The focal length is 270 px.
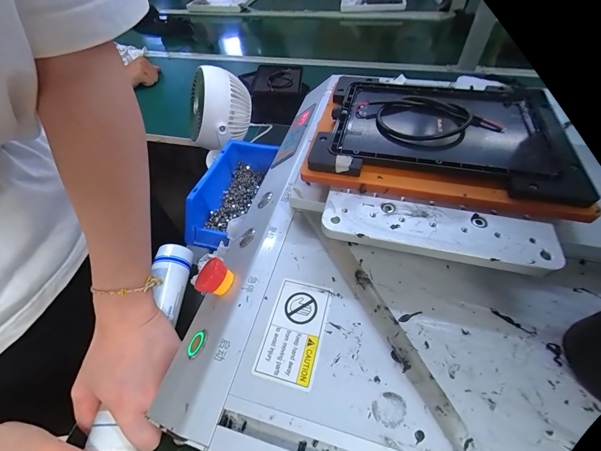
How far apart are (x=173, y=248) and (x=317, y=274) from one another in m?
0.24

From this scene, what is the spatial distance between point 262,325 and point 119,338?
0.529ft

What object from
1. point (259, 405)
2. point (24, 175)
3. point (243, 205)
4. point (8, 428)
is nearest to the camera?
point (259, 405)

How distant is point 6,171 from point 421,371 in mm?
374

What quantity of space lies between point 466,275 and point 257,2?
6.013ft

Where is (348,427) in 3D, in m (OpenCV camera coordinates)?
(0.027, 0.113, 0.153)

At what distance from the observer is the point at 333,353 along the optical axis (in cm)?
17.6

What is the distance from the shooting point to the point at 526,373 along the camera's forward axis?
0.536 ft

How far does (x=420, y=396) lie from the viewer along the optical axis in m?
0.16

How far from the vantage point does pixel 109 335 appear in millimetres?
251

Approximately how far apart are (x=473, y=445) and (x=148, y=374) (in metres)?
0.26

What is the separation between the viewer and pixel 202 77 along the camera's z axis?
46.5cm

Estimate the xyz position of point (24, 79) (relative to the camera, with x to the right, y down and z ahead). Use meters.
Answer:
(-0.173, -0.092, 0.170)

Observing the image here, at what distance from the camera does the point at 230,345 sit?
0.18 m

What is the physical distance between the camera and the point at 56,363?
12.90 inches

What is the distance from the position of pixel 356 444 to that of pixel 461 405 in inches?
2.51

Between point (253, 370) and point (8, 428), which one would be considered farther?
point (8, 428)

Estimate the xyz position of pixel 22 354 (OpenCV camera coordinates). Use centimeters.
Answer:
(-32.3, 15.0, 31.6)

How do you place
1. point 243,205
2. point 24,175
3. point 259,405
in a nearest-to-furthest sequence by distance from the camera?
1. point 259,405
2. point 24,175
3. point 243,205

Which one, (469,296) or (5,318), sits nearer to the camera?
(469,296)

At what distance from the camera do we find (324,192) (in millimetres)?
217

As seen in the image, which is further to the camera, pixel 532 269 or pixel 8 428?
pixel 8 428

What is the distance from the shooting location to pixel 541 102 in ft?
0.77
